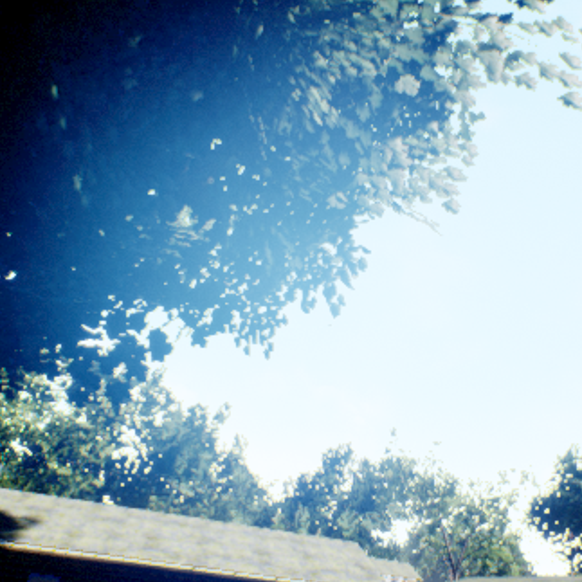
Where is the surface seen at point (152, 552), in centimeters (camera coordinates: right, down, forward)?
(-514, 1012, 2338)

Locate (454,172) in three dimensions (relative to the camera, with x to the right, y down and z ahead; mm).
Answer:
(3660, -2628, 12336)

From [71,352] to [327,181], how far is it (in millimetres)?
9066

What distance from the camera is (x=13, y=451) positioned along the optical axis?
219 feet

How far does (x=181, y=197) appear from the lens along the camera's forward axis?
14.3 m

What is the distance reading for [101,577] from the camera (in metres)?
23.3

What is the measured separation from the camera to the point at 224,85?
6.70 m

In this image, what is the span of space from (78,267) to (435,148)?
7.62 metres

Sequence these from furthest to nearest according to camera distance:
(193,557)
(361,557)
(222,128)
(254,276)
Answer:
(361,557), (193,557), (254,276), (222,128)

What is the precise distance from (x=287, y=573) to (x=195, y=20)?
72.9 feet

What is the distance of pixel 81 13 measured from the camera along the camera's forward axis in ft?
28.6

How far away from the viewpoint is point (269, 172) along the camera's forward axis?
11.9m

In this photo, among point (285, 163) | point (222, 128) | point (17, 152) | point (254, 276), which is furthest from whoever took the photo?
point (254, 276)

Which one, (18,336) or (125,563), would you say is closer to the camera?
(18,336)

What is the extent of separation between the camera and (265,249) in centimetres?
1182

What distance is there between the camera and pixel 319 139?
35.4ft

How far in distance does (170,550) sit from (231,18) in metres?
22.2

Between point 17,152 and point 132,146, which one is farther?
point 132,146

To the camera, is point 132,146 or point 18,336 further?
point 18,336

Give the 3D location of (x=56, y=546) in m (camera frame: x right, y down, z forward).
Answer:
(-8.15, 9.21, 22.34)

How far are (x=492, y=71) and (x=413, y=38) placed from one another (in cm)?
239

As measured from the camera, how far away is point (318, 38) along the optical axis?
9300 mm

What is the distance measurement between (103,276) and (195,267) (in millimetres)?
2229
